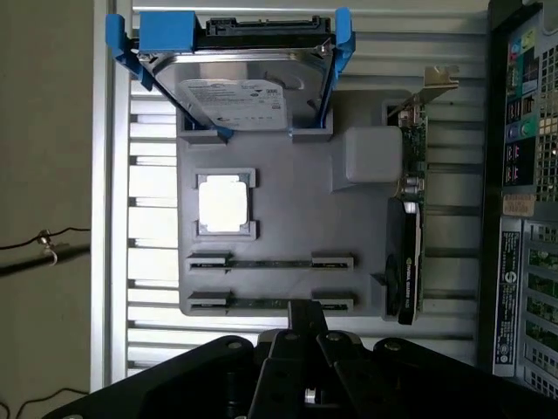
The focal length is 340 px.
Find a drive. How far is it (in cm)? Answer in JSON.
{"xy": [234, 95], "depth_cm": 21.9}
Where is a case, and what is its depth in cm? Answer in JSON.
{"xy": [523, 218], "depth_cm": 28.5}
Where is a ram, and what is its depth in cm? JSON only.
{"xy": [270, 263], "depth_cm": 31.4}
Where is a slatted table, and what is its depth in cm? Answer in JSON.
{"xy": [153, 183], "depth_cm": 32.8}
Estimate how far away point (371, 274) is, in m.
0.31
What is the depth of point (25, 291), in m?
1.24
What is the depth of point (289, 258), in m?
0.32
